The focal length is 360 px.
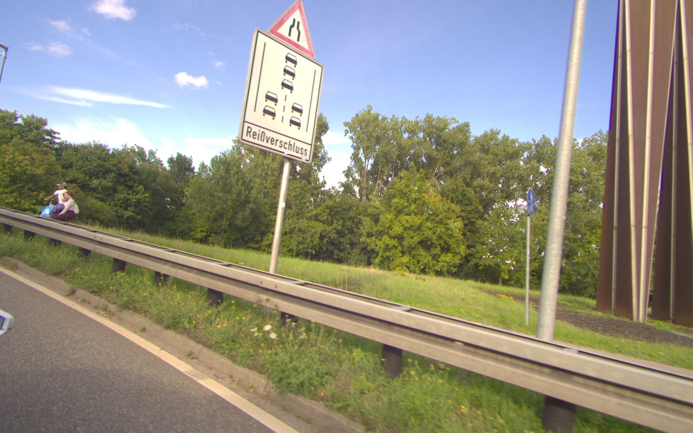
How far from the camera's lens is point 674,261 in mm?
12513

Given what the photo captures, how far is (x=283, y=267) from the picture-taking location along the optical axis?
1094 cm

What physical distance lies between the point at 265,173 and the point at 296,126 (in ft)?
187

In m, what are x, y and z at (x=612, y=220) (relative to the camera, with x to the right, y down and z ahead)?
(9.46, -0.20, 12.73)

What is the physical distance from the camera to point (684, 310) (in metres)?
11.9

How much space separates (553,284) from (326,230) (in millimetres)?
42540

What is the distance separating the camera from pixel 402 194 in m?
45.7

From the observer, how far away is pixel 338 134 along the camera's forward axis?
219 inches

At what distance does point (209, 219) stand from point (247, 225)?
5467 millimetres

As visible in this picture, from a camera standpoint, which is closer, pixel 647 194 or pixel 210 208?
pixel 647 194

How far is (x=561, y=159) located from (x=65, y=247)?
8.86m

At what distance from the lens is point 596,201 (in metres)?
57.9

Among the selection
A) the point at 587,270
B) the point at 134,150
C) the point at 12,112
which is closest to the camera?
the point at 12,112

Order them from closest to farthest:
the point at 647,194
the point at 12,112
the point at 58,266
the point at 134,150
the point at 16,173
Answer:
the point at 58,266 < the point at 647,194 < the point at 16,173 < the point at 12,112 < the point at 134,150

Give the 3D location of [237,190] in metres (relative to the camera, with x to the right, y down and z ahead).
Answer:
(-14.21, -4.37, 45.65)

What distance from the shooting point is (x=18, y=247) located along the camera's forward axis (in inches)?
269

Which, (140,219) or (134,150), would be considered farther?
(134,150)

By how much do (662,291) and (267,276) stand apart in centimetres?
1393

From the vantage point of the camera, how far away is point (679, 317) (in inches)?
476

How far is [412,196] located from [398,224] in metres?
3.91

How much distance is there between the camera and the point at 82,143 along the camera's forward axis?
39310mm

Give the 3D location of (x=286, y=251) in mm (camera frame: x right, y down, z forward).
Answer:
(-8884, 3492, 51126)
